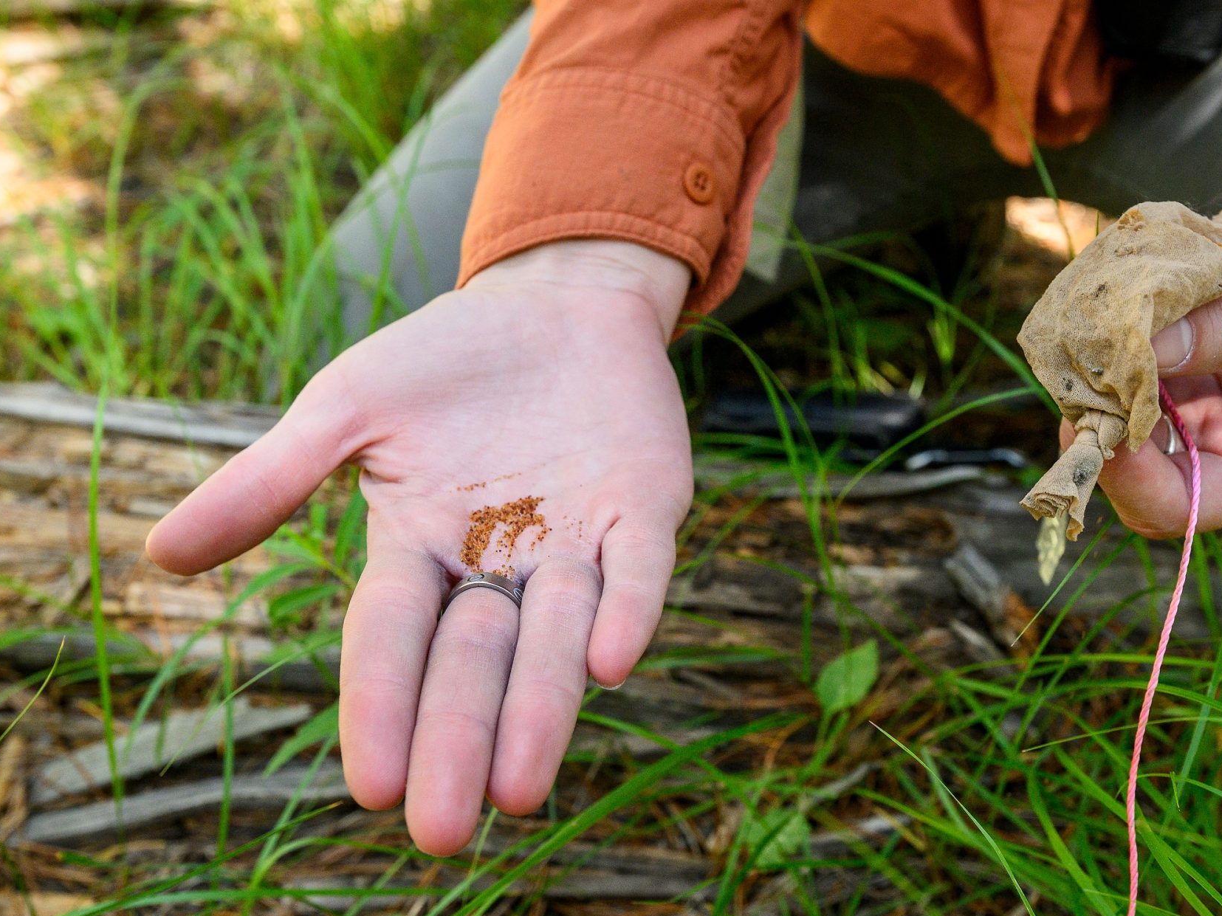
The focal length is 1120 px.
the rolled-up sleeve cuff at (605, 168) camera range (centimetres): 41
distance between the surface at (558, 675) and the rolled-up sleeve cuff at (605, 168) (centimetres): 19
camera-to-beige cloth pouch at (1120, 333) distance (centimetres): 30
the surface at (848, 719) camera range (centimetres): 45
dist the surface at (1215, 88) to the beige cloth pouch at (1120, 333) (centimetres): 28
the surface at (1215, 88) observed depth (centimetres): 51
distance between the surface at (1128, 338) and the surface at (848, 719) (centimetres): 21
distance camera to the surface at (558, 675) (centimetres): 33
